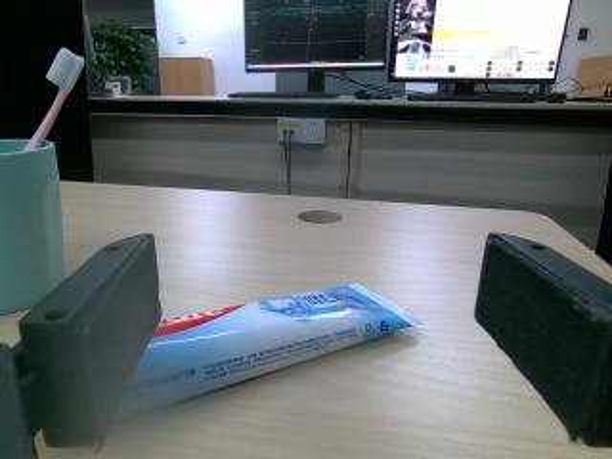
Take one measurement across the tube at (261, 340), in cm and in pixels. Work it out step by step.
True span ≈ 3.7 cm
Edges: (249, 302), (271, 371)
Span in the image = √((271 − 249)² + (371 − 302)²) = 72 px
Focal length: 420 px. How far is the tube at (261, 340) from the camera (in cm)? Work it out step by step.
Distance = focal length × true span ÷ span in the image = 420 × 3.7 ÷ 72 = 21.6 cm
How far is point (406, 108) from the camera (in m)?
1.052
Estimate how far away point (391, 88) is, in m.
1.767
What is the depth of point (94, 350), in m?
0.066
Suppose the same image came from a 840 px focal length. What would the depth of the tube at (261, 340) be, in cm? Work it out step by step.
Distance = focal length × true span ÷ span in the image = 840 × 3.7 ÷ 72 = 43.2 cm
